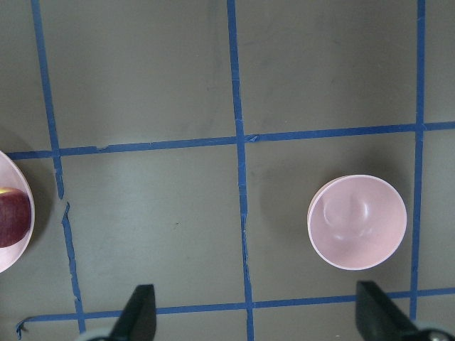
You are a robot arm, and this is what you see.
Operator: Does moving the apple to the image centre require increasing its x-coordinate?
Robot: Yes
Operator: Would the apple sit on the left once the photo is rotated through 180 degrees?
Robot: No
